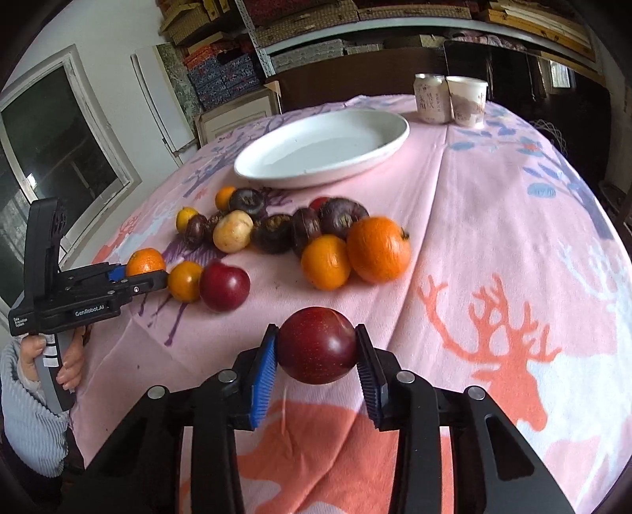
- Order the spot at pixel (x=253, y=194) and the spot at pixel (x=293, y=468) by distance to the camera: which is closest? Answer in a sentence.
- Between the spot at pixel (x=293, y=468) and the spot at pixel (x=253, y=194), the nearer to the camera turns out to be the spot at pixel (x=293, y=468).
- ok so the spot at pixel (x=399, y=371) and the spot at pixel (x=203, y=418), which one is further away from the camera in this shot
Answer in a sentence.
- Out of the spot at pixel (x=399, y=371) and the spot at pixel (x=203, y=418), the one further from the camera is the spot at pixel (x=399, y=371).
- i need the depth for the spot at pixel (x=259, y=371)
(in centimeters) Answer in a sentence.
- From the viewpoint of this photo, the spot at pixel (x=259, y=371) is 7.9 centimetres away.
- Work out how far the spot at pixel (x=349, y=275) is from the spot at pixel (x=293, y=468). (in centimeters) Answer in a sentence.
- The actual distance between the spot at pixel (x=349, y=275) and the spot at pixel (x=293, y=468) is close to 12.7 centimetres.
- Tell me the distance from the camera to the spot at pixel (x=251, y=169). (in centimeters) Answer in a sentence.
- From the viewpoint of this photo, the spot at pixel (x=251, y=169) is 33.0 centimetres away.
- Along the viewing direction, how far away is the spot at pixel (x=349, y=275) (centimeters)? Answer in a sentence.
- Relative to the camera, the spot at pixel (x=349, y=275) sits at a depth of 16.6 centimetres.
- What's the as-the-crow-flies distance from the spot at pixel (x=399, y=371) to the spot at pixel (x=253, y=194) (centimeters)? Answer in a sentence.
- The distance separating the spot at pixel (x=399, y=371) and the spot at pixel (x=253, y=194) is roughly 24.1 centimetres.
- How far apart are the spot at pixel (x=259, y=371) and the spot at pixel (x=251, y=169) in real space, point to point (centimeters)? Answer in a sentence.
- The spot at pixel (x=251, y=169) lies at a distance from the spot at pixel (x=259, y=371) of about 32.1 centimetres.
